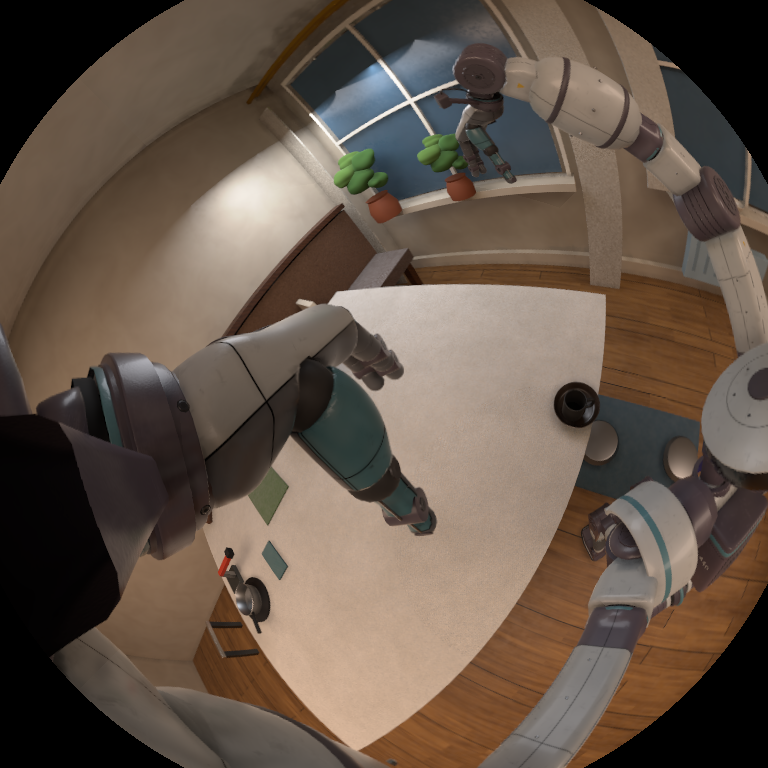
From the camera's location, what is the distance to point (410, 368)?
115.8 cm

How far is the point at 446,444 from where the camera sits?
2.898ft

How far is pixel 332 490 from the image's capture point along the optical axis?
104.0 centimetres

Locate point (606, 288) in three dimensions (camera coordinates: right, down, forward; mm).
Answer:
(1852, -795, 1508)

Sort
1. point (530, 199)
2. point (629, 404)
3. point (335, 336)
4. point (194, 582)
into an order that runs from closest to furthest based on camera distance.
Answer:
point (335, 336) → point (629, 404) → point (530, 199) → point (194, 582)

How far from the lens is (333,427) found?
97mm

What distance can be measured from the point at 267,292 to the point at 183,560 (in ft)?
9.298

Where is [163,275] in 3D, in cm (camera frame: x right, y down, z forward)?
(-166.5, -82.0, 134.9)

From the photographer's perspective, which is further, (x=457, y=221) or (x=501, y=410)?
(x=457, y=221)

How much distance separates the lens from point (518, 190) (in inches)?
49.43

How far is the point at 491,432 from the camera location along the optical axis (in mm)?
814

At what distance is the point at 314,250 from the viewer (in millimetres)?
2038

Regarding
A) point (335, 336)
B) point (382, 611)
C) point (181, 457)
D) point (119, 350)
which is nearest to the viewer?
point (181, 457)

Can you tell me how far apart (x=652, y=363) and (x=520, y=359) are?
1310 millimetres

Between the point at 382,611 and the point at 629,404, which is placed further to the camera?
the point at 629,404

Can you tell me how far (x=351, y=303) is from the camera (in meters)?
1.767

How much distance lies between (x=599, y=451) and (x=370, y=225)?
3026 millimetres

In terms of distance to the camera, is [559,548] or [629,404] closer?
[559,548]

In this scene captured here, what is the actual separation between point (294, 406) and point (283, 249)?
2455 mm

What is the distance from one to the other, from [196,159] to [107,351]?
1.685m

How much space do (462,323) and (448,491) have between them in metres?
0.726

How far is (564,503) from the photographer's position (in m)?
0.569

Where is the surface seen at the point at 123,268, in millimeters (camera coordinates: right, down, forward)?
(-1910, -847, 1083)
